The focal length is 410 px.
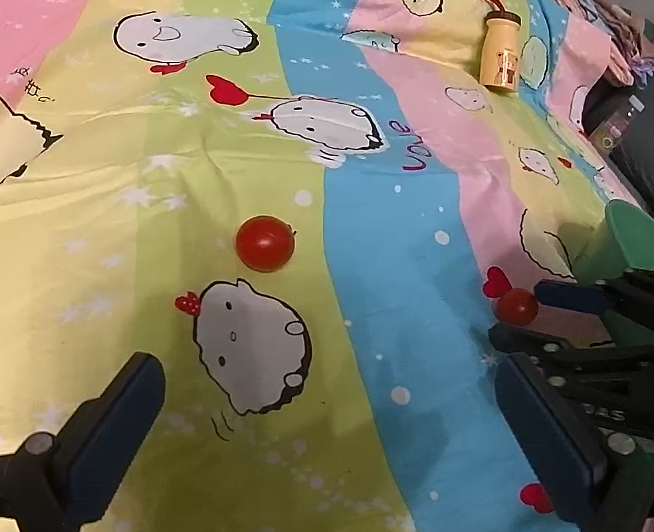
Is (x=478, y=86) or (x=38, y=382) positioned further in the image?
(x=478, y=86)

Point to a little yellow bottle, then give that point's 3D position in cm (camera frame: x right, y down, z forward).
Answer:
(502, 50), at (28.5, -34.7, 55.2)

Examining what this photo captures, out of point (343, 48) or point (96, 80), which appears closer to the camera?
point (96, 80)

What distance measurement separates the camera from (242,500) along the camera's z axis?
135 mm

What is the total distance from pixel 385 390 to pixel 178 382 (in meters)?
0.111

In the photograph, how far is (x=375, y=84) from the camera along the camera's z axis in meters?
0.418

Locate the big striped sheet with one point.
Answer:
(228, 140)

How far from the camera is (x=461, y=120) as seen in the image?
0.446 metres

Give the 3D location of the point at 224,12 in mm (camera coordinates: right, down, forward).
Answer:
(-141, -337, 459)

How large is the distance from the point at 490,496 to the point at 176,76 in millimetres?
373

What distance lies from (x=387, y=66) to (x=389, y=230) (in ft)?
0.992

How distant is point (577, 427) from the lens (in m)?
0.071

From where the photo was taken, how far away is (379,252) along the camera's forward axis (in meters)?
0.271

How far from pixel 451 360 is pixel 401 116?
0.260m

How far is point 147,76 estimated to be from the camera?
0.310 m

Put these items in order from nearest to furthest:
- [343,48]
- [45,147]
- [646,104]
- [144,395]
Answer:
[144,395] < [45,147] < [343,48] < [646,104]

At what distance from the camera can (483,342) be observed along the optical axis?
25.2cm

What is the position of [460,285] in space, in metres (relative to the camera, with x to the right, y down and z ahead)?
(0.095, 0.015, 0.279)

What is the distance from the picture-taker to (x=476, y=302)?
0.273 metres
